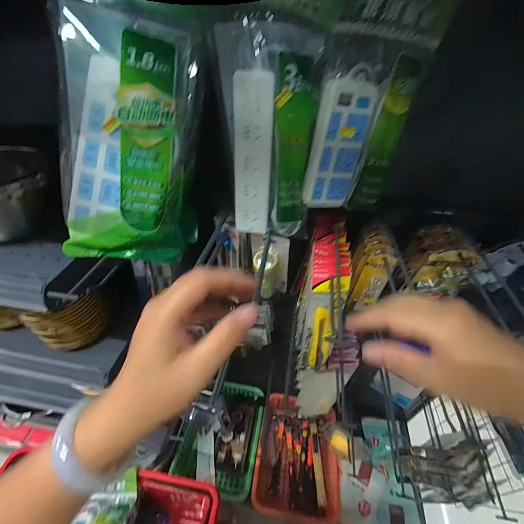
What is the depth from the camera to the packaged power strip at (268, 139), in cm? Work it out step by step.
Edges: (261, 20), (261, 233)
Real size across the line of sight ≈ 30.4 cm
Size in the image = 233 − 20 = 213 px
Focal length ≈ 270 px
Depth = focal length × real size / size in the image = 270 × 30.4 / 213 = 38.5 cm
